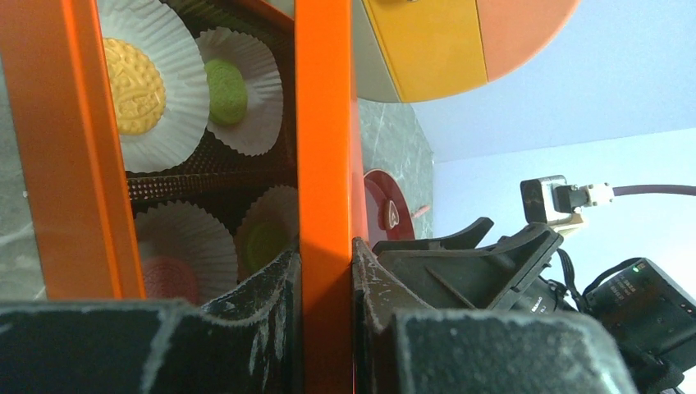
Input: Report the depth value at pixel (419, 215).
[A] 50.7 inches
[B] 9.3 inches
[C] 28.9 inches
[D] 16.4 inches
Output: C
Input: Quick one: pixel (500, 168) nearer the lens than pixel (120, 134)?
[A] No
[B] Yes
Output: A
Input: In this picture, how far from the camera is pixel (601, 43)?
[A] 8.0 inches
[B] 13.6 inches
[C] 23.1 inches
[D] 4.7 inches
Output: C
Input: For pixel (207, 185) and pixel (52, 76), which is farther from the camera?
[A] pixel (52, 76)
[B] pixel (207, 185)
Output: B
